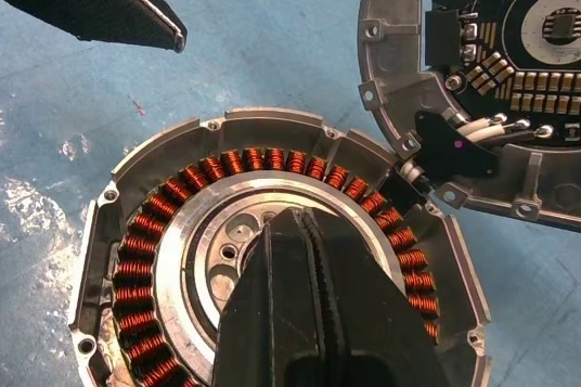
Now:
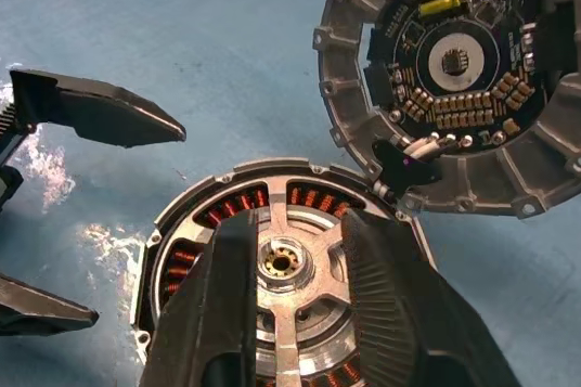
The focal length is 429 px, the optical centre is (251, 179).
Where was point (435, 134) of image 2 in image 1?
[501, 116]
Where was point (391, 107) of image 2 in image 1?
[448, 71]
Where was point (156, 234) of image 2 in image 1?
[111, 189]
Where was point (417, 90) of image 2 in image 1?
[495, 54]
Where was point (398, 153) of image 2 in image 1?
[450, 131]
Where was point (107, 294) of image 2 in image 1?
[23, 255]
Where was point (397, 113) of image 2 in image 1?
[457, 79]
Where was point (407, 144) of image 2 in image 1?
[461, 122]
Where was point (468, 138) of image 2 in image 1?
[548, 128]
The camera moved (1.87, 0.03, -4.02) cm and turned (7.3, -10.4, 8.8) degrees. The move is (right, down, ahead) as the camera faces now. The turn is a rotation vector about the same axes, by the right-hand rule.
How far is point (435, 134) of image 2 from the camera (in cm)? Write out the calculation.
Same point in image 1: (501, 116)
Lens distortion: small
Corrected for the turn = (501, 116) rotated by (-7.3, 10.4, -8.8) degrees = (602, 118)
Parallax in x = 602 - 435 = 167 px
Pixels from centre = 602 - 251 = 351 px
Depth = (focal length * move right - pixels from centre * move ahead) / parallax = (429 * 1.87 - 351 * (-4.02)) / 167 = (802.23 - (-1411.02)) / 167 = 2213.25 / 167 = 13.3 cm
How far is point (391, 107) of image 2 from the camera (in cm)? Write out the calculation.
Same point in image 1: (448, 71)
Lens distortion: small
Corrected for the turn = (448, 71) rotated by (-7.3, 10.4, -8.8) degrees = (527, 83)
Parallax in x = 527 - 391 = 136 px
Pixels from centre = 527 - 251 = 276 px
Depth = (focal length * move right - pixels from centre * move ahead) / parallax = (429 * 1.87 - 276 * (-4.02)) / 136 = (802.23 - (-1109.52)) / 136 = 1911.75 / 136 = 14.1 cm
